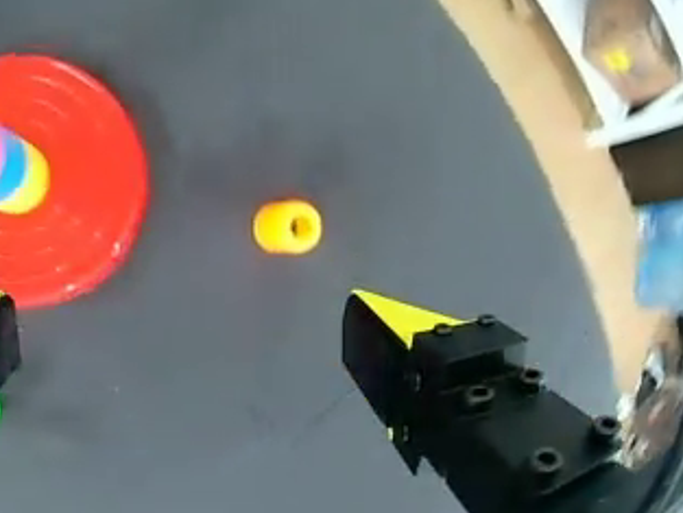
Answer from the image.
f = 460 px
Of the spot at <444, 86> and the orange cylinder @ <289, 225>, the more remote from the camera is the spot at <444, 86>.
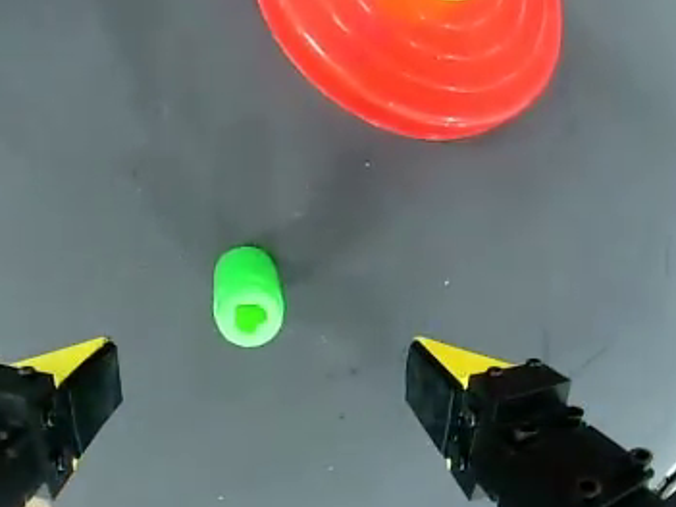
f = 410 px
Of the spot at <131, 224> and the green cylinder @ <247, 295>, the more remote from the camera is the spot at <131, 224>.
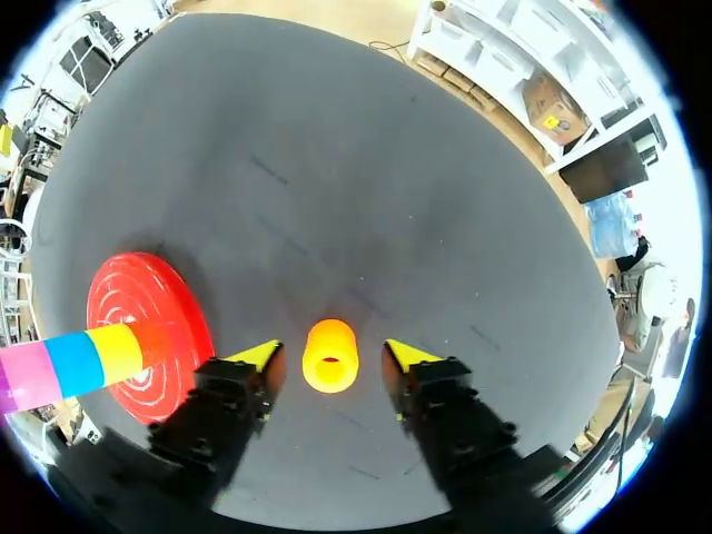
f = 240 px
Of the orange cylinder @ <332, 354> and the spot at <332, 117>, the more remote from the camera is the spot at <332, 117>.
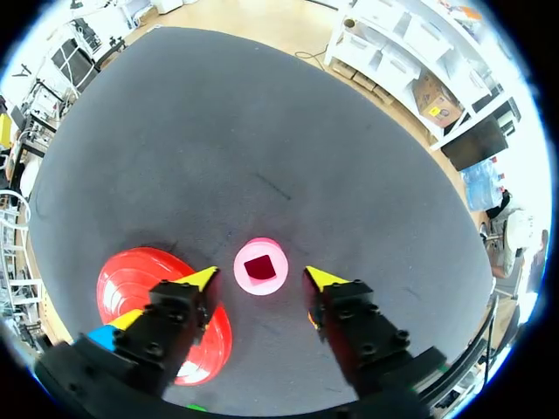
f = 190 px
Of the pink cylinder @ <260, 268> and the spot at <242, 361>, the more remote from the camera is the spot at <242, 361>.
